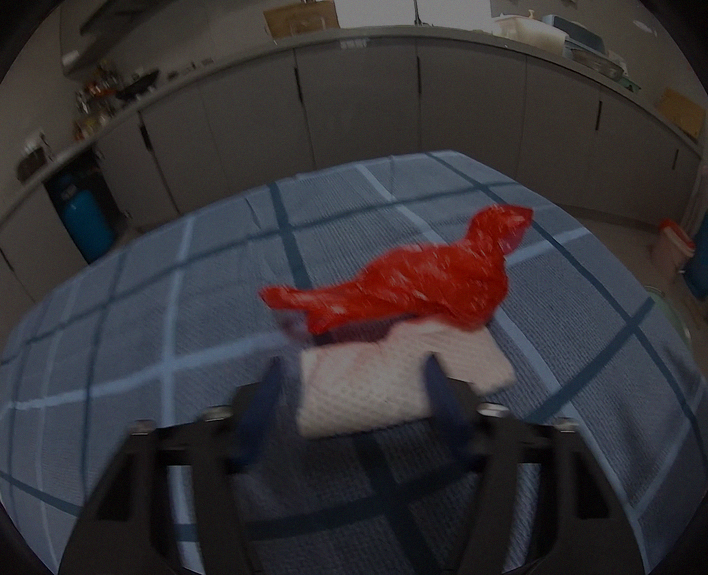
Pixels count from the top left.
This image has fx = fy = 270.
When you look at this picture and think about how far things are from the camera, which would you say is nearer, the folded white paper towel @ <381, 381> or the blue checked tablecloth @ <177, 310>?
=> the folded white paper towel
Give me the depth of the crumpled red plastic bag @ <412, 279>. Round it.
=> 12 centimetres
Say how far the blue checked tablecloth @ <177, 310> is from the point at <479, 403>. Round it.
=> 20 centimetres
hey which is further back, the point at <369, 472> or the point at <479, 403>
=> the point at <369, 472>
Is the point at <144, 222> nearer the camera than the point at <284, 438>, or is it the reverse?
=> the point at <284, 438>
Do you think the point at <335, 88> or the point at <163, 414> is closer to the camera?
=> the point at <163, 414>
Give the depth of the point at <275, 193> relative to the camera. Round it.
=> 27 centimetres
